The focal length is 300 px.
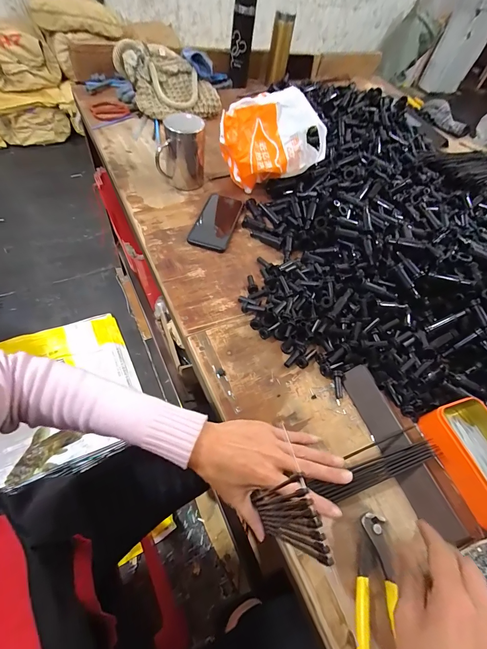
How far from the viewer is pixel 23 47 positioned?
1.521 meters

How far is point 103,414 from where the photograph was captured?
330 millimetres

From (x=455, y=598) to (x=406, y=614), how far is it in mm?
37

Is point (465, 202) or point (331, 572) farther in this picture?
point (465, 202)

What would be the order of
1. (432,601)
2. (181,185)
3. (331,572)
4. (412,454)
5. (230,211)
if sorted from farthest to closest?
(230,211), (181,185), (412,454), (331,572), (432,601)

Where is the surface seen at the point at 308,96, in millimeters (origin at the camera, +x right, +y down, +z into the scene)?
(193, -674, 897)

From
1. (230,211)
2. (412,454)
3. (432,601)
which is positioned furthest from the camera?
(230,211)

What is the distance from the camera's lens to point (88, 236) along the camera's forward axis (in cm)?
149.6

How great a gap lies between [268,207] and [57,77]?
1797mm

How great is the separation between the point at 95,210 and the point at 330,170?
4.050 feet

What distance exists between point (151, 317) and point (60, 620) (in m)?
0.872

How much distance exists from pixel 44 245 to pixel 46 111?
3.012 feet

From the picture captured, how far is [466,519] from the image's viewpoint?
0.368 meters

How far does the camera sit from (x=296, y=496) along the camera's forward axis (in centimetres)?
34.6

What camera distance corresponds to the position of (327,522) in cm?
34.4

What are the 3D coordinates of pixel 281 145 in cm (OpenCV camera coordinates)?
(7.4, -35.1, 59.4)

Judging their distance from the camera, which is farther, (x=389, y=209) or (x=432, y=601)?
(x=389, y=209)

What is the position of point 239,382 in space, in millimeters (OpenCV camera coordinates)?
(-6, 81, 428)

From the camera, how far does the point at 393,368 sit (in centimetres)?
44.5

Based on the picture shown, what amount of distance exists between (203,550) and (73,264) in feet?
4.361

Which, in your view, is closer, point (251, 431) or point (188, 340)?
point (251, 431)

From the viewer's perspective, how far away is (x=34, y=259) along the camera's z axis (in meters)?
1.397

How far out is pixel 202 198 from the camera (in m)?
0.635
